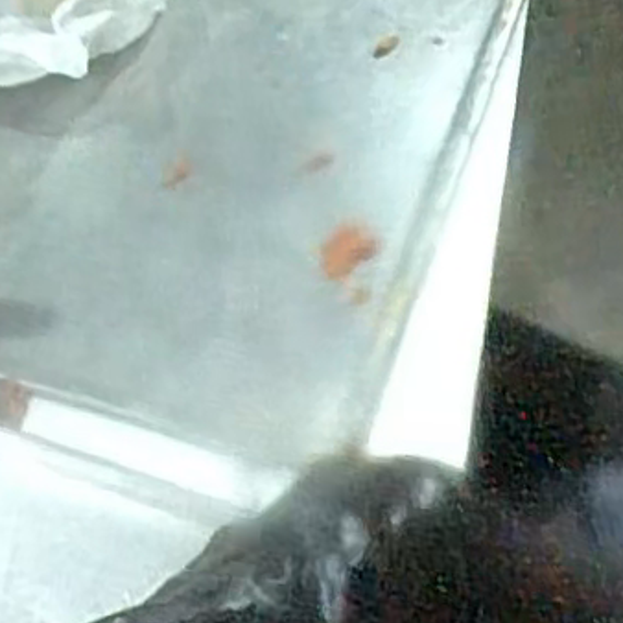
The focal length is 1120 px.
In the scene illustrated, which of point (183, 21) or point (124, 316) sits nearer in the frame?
point (124, 316)

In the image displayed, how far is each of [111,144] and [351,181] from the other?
0.114 meters

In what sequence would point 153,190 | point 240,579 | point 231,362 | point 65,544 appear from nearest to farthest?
point 240,579, point 65,544, point 231,362, point 153,190

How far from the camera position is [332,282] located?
1.475ft

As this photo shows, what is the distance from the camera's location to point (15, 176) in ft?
1.631

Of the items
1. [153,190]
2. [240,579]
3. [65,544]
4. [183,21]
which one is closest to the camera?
[240,579]

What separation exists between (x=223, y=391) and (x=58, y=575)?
0.292 feet

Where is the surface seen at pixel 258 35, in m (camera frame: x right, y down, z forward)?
(-0.026, -0.136, 0.545)

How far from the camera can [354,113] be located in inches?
19.90

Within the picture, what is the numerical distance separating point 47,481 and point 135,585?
0.056 meters

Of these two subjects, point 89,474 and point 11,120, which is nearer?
point 89,474

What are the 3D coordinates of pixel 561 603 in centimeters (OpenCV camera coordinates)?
(4.1, 4.8, 18.9)

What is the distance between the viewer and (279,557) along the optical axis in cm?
17.3

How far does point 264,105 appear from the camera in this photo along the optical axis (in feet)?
1.687

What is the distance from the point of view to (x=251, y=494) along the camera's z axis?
15.51 inches

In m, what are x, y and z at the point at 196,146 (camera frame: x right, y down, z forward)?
(-0.052, -0.075, 0.502)

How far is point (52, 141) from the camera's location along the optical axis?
506 millimetres

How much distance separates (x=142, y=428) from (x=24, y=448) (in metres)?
0.045

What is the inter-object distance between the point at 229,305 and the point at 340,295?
0.146ft

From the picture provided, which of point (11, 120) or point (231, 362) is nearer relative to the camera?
point (231, 362)

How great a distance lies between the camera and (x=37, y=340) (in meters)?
0.441

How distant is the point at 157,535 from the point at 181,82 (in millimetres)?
238

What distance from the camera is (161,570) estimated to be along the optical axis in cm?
37.8
